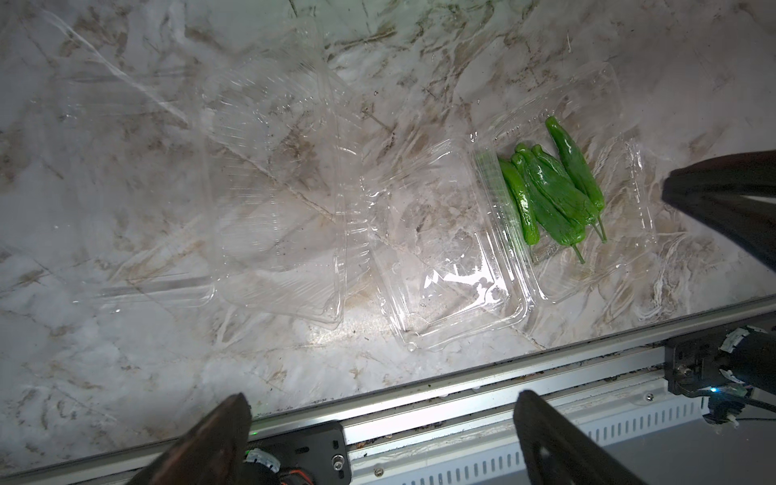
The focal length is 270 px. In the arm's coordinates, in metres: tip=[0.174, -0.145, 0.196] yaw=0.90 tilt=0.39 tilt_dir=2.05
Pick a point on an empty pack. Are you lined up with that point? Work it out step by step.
Empty pack: pixel (277, 201)
Spot straight below the gripper: (353, 281)
Offset right in the picture ≈ -0.071 m
Offset up in the picture ≈ 0.075 m
Picture right, in the arm's axes = (cos(yaw), sin(yaw)) = (cos(0.90), sin(0.90)) = (0.622, 0.783)
Picture up, in the arm's axes = (-sin(yaw), cos(yaw)) = (-0.783, 0.622)
Move = offset right × picture right + offset up × picture up = -0.071 × (0.622, 0.783) + 0.075 × (-0.783, 0.622) = (-0.103, -0.009) m
Goal = tip + move = (0.174, -0.145) + (-0.103, -0.009) = (0.071, -0.154) m
Distance to move = √((-0.103)² + (-0.009)²) = 0.103 m
Lined up (within 0.02 m)? 0.103 ≥ 0.02, so no
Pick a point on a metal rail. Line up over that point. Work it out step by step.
Metal rail: pixel (419, 386)
Spot straight below the gripper: (353, 281)
Offset right in the picture ≈ 0.072 m
Offset up in the picture ≈ -0.115 m
Picture right, in the arm's axes = (cos(yaw), sin(yaw)) = (cos(0.90), sin(0.90)) = (0.622, 0.783)
Picture up, in the arm's axes = (-sin(yaw), cos(yaw)) = (-0.783, 0.622)
Move = offset right × picture right + offset up × picture up = 0.072 × (0.622, 0.783) + (-0.115) × (-0.783, 0.622) = (0.135, -0.015) m
Goal = tip + move = (0.174, -0.145) + (0.135, -0.015) = (0.309, -0.160) m
Distance to move = √(0.135² + (-0.015)²) = 0.136 m
Lined up before the move (within 0.02 m)? 0.136 ≥ 0.02, so no
